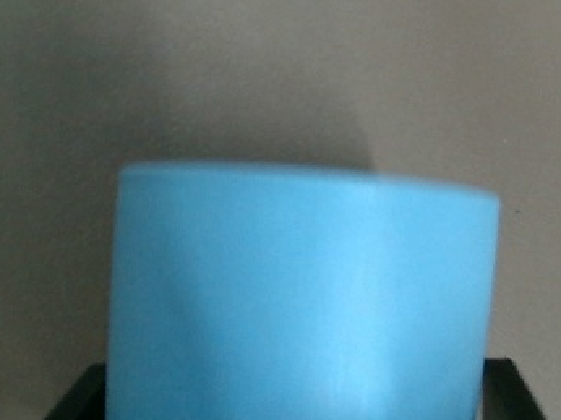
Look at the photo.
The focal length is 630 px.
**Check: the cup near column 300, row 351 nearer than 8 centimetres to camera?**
no

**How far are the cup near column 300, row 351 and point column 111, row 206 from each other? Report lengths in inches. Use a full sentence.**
The Euclidean distance from the cup near column 300, row 351 to point column 111, row 206 measures 3.4 inches.

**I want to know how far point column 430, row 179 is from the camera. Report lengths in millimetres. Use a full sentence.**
Point column 430, row 179 lies at roughly 190 millimetres from the camera.

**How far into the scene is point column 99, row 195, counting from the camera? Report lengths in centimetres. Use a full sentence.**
The distance between the lens and point column 99, row 195 is 17.4 centimetres.

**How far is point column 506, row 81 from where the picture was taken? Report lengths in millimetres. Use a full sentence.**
Point column 506, row 81 appears at a camera distance of 197 millimetres.

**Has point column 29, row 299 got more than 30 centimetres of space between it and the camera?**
no

